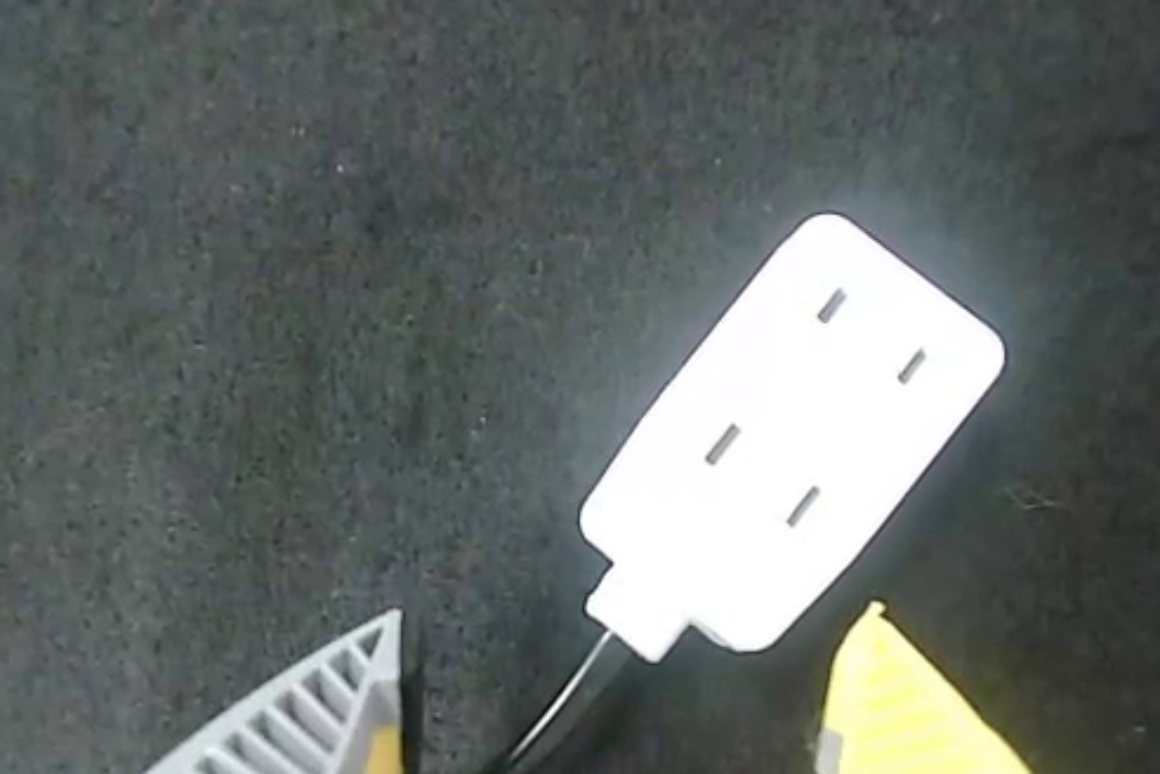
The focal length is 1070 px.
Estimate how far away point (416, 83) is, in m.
0.152
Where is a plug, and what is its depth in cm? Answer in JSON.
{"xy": [845, 369], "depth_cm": 12.8}
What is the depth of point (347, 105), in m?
0.153
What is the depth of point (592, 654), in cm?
14.9
